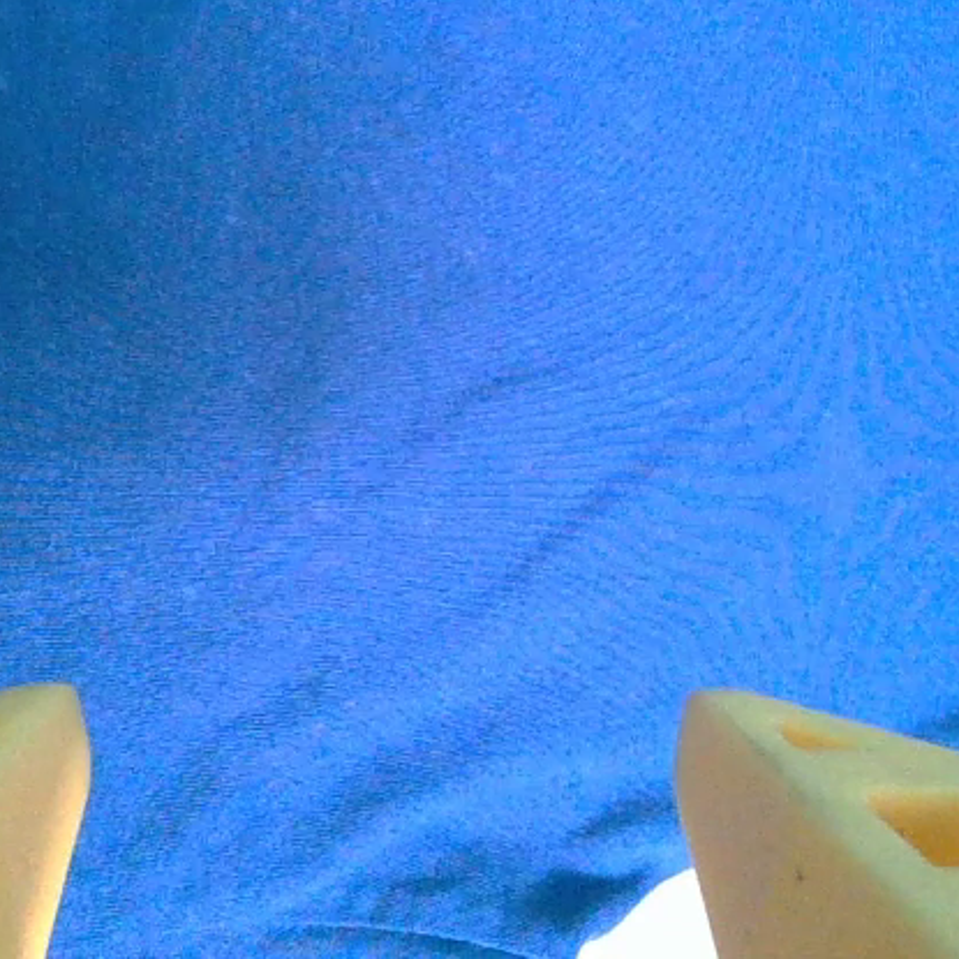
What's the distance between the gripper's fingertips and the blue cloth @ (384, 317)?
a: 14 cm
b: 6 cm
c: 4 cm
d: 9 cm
d
